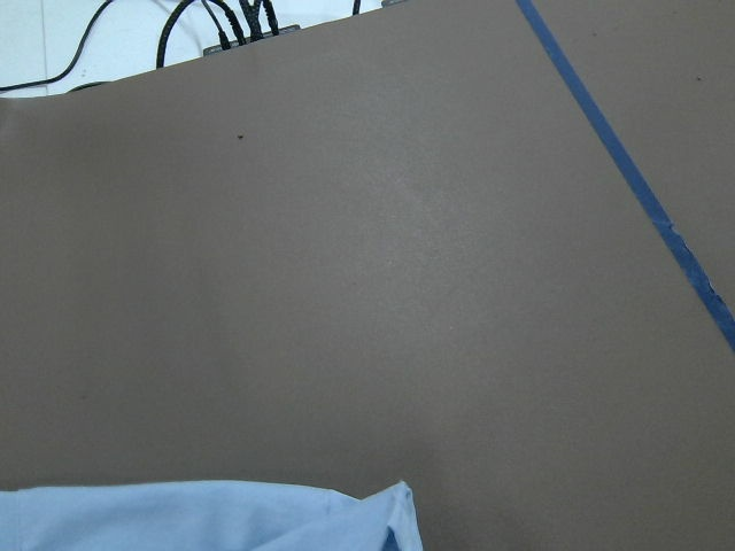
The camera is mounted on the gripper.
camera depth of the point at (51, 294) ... 30 centimeters
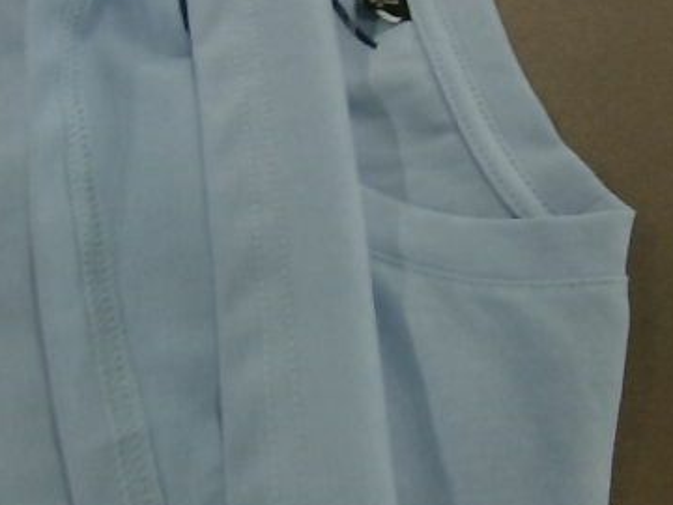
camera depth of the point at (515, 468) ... 21 centimeters
